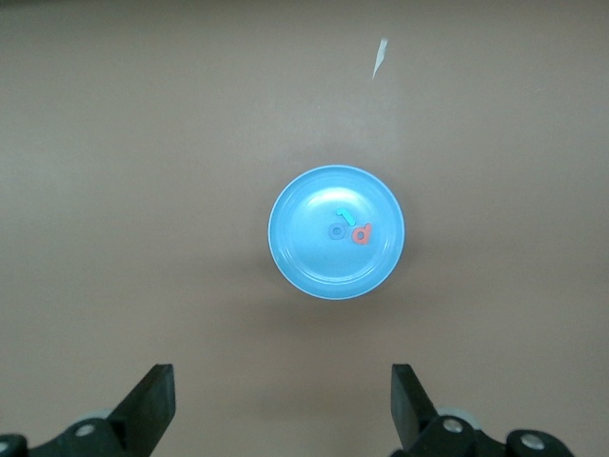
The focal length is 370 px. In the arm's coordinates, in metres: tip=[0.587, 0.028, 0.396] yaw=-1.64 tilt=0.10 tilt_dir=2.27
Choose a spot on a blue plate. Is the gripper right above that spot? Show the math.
Blue plate: pixel (337, 228)
Where the gripper would land: (320, 232)
Error right in the image: about 0.026 m
Error up in the image: about 0.005 m
Image right, in the arm's axes = (cos(yaw), sin(yaw)) = (cos(-1.64), sin(-1.64)) = (-0.069, -0.998)
Image up, in the arm's axes = (-sin(yaw), cos(yaw)) = (0.998, -0.069)
Move = error right * image right + error up * image up = 0.026 * (-0.069, -0.998) + 0.005 * (0.998, -0.069) = (0.003, -0.026) m
Target = tip + move = (0.587, 0.028) + (0.003, -0.026) = (0.590, 0.002) m
Distance to move = sqrt(0.003^2 + (-0.026)^2) = 0.026 m
Lined up (within 0.02 m)? 0.026 >= 0.02, so no
